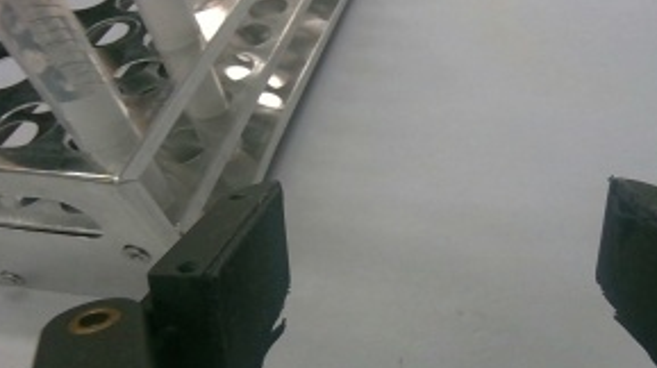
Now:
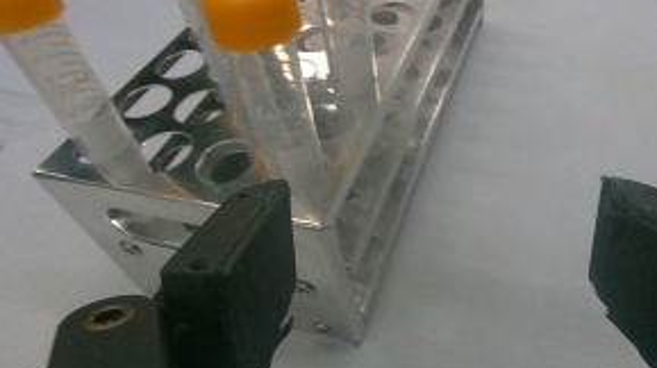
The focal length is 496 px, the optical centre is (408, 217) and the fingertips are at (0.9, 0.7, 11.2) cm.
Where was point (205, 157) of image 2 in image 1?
[3, 122]
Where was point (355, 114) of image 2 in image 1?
[174, 68]
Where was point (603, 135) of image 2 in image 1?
[475, 85]
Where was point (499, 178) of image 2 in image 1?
[369, 136]
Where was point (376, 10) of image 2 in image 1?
out of view
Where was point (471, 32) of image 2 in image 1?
out of view
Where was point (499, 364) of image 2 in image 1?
[358, 315]
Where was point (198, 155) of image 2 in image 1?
out of view
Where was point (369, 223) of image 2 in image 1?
[206, 182]
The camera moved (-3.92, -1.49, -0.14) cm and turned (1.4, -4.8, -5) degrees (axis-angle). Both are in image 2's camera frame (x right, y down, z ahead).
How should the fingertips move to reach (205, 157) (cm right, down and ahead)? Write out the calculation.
In image 1: (3, 122)
Lens distortion: small
Corrected for the turn = (3, 122) rotated by (-1.4, 4.8, 5) degrees = (78, 109)
Shift in x = 78 - 205 = -127 px
Pixels from centre = 78 - 408 = -330 px
Depth = (focal length * move right - pixels from centre * move ahead) / shift = (496 * (-3.92) - (-330) * (-0.14)) / (-127) = (-1944.32 - 46.2) / (-127) = -1990.52 / (-127) = 15.7 cm
Right of the camera = (x - centre x) * depth / focal length = (205 - 408) * 15.7 / 496 = -6.4 cm
Down from the camera = (y - centre y) * depth / focal length = (157 - 217) * 15.7 / 496 = -1.9 cm
From the fingertips = (right, down, depth) - fingertips = (-6.4, -1.9, 15.7) - (0.9, 0.7, 11.2) = (-7.3, -2.6, 4.5) cm
Between the fingers? no
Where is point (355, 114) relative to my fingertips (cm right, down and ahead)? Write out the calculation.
In image 1: (174, 68)
Lens distortion: small
Corrected for the turn = (174, 68) rotated by (-1.4, 4.8, 5) degrees = (237, 69)
Shift in x = 237 - 355 = -118 px
Pixels from centre = 237 - 408 = -171 px
Depth = (focal length * move right - pixels from centre * move ahead) / shift = (496 * (-3.92) - (-171) * (-0.14)) / (-118) = (-1944.32 - 23.94) / (-118) = -1968.26 / (-118) = 16.7 cm
Right of the camera = (x - centre x) * depth / focal length = (355 - 408) * 16.7 / 496 = -1.8 cm
Down from the camera = (y - centre y) * depth / focal length = (114 - 217) * 16.7 / 496 = -3.5 cm
From the fingertips = (right, down, depth) - fingertips = (-1.8, -3.5, 16.7) - (0.9, 0.7, 11.2) = (-2.7, -4.2, 5.5) cm
Between the fingers? no
